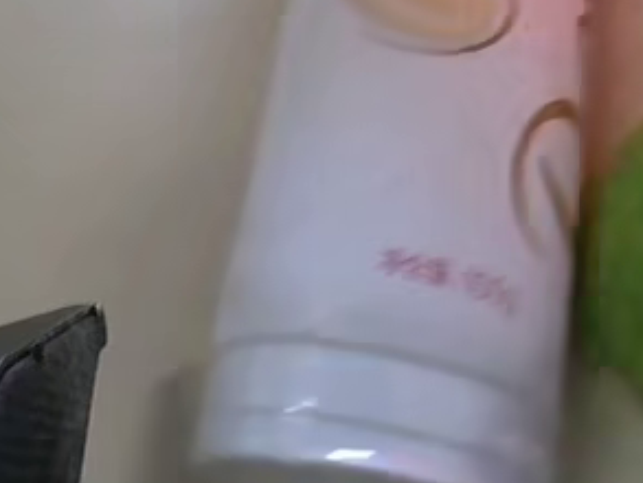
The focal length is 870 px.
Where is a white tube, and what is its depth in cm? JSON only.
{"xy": [385, 391], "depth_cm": 9.9}
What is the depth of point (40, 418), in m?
0.080
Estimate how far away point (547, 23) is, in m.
0.123
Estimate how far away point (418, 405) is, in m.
0.099
